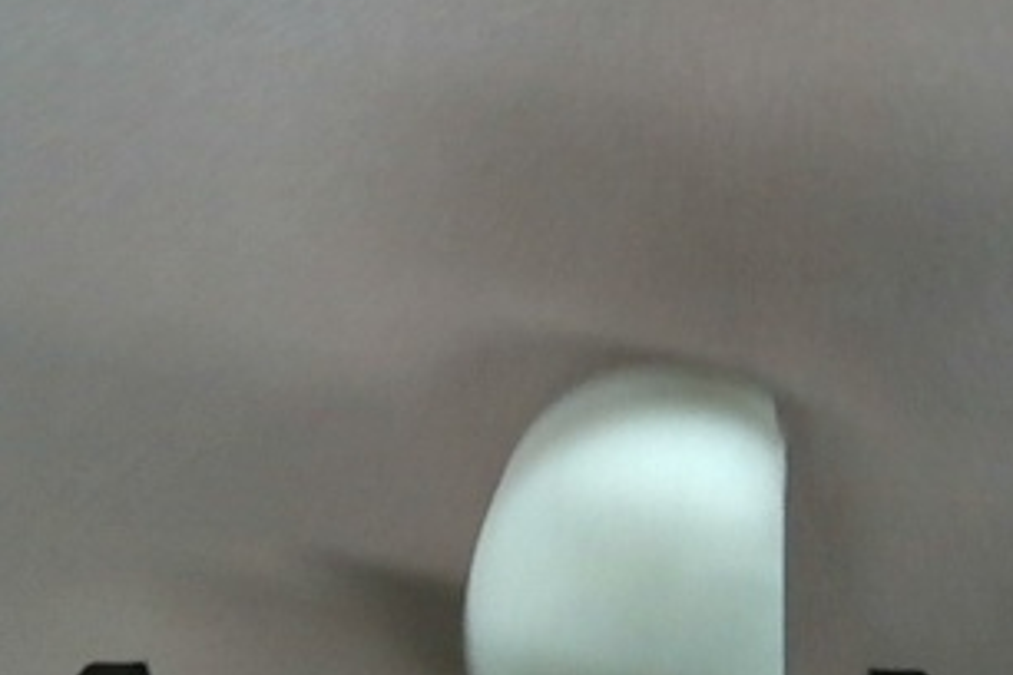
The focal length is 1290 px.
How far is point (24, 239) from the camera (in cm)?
19.5
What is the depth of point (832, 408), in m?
0.199
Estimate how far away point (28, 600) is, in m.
0.203
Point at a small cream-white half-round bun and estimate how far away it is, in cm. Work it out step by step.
Pixel: (633, 623)
Opposite edges: (465, 627), (786, 627)
Size in the image = 786 - 465 = 321 px
Real size ≈ 4.3 cm
Distance = focal length * real size / size in the image = 1290 * 4.3 / 321 = 17.3 cm
